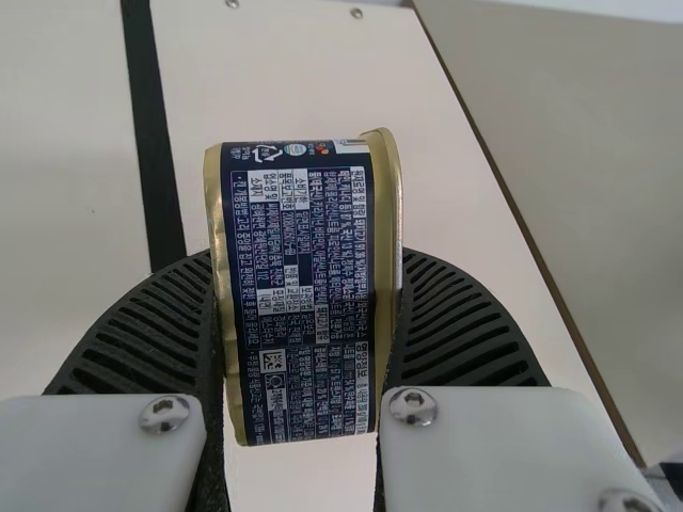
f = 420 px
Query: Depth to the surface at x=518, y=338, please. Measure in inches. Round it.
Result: About 3 inches
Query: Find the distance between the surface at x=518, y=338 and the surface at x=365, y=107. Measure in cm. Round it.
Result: About 37 centimeters
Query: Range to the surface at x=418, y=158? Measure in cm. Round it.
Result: About 41 centimeters
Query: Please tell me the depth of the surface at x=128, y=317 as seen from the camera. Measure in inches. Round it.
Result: About 4 inches
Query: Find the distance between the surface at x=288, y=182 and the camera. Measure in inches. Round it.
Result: About 4 inches
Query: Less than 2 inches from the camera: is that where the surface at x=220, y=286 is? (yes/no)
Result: No
